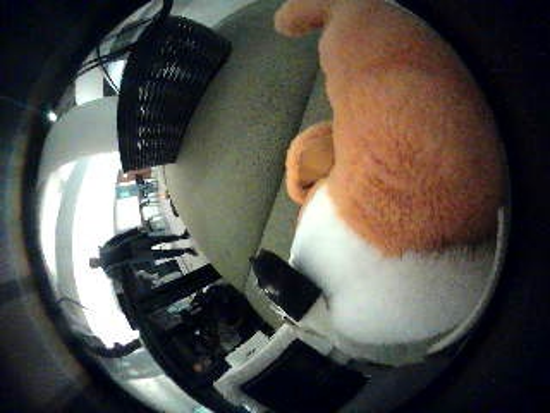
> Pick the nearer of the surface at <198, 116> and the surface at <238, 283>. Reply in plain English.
Between the surface at <198, 116> and the surface at <238, 283>, the one closer to the camera is the surface at <198, 116>.
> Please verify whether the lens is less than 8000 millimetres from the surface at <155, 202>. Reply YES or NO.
YES
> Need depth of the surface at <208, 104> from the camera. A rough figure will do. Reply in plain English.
The surface at <208, 104> has a depth from the camera of 163 millimetres.
